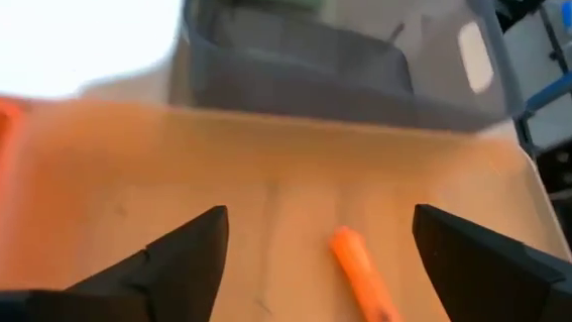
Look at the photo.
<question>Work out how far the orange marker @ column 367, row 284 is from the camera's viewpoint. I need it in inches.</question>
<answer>Somewhere near 7.3 inches.</answer>
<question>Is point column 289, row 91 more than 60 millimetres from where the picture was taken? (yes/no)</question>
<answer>Yes.</answer>
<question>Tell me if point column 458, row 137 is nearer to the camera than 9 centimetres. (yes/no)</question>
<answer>No.</answer>
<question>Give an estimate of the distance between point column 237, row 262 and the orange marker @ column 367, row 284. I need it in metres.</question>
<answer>Estimated: 0.075 metres.</answer>
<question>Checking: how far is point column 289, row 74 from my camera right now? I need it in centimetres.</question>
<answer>I'd estimate 14.7 centimetres.</answer>
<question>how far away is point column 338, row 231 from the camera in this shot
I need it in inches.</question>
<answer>The camera is 7.8 inches from point column 338, row 231.</answer>
